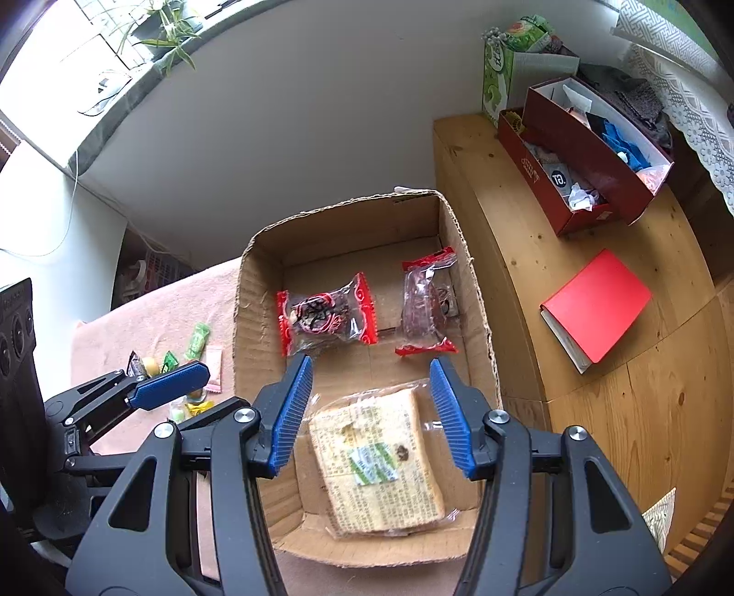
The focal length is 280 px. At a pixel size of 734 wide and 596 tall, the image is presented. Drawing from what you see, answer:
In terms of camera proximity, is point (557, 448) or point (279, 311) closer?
point (557, 448)

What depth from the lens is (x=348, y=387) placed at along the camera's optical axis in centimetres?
22.4

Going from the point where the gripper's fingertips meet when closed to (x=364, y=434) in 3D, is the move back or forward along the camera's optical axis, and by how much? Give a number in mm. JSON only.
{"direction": "forward", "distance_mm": 46}

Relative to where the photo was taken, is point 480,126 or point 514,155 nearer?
point 514,155

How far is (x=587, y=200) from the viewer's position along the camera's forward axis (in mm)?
390

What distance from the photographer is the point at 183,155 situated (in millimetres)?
538

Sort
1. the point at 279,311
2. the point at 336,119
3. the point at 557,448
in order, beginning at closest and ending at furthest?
the point at 557,448, the point at 279,311, the point at 336,119

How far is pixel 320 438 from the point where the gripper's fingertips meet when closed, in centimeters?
9.5

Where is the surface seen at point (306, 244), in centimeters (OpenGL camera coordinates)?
(-5.5, 4.1, -24.7)

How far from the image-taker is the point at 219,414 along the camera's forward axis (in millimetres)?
113

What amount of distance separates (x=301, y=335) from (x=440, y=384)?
14.3cm

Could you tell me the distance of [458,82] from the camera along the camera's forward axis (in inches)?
20.59

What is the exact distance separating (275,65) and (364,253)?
0.478 metres

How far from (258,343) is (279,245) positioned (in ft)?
0.286

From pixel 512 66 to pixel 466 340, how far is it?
561 mm

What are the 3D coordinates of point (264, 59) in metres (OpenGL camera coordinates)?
(-0.206, 0.452, -0.389)

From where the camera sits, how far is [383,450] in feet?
0.555

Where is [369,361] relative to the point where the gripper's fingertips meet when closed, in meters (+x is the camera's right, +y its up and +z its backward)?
(-0.001, -0.022, -0.098)

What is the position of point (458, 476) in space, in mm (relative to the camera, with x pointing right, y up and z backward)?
(69, -144, -176)

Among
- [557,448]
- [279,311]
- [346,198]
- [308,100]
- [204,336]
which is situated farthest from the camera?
[346,198]

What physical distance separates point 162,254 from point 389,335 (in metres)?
0.992

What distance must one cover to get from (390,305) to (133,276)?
958 mm

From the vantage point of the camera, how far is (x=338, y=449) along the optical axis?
177mm

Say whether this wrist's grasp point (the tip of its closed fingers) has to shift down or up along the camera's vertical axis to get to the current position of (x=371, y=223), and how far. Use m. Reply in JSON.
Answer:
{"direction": "up", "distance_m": 0.091}

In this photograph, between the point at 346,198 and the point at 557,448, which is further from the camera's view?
the point at 346,198

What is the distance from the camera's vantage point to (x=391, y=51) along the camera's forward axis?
1.415ft

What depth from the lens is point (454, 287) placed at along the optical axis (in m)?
0.216
